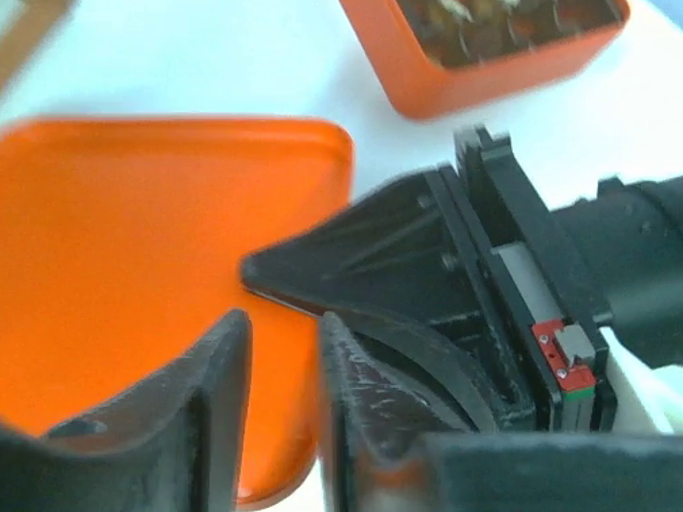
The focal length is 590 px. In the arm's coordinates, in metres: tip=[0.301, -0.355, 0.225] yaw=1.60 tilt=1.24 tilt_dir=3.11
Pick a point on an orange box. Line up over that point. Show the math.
Orange box: at (432, 88)
Spot straight below the gripper: (261, 353)
Offset right in the picture ≈ 0.120 m
Offset up in the picture ≈ 0.205 m
Picture right, in the arm's axes = (cos(yaw), sin(yaw)) = (cos(1.60), sin(1.60)) = (-0.029, 1.000)
Picture up, in the arm's axes = (-sin(yaw), cos(yaw)) = (-1.000, -0.029)
Move = offset right × picture right + offset up × picture up = 0.120 × (-0.029, 1.000) + 0.205 × (-1.000, -0.029) = (-0.208, 0.114) m
Target = tip + move = (0.301, -0.355) + (-0.208, 0.114) = (0.093, -0.241) m
Distance to move = √((-0.208)² + 0.114²) = 0.237 m
Lined up to begin with (within 0.02 m)? 0.237 ≥ 0.02, so no
